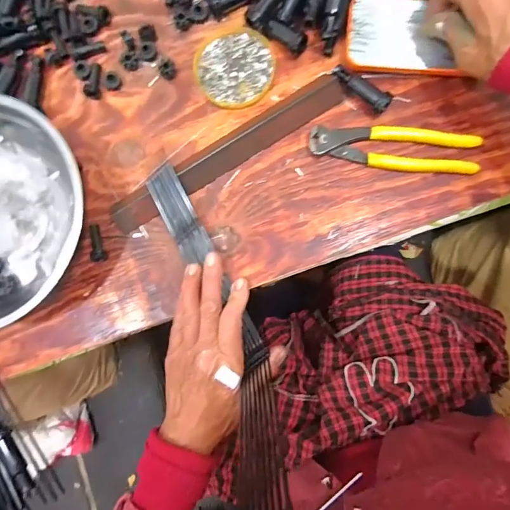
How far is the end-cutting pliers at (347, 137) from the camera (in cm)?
37.8
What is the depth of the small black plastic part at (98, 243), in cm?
39.0
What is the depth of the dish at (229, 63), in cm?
40.1
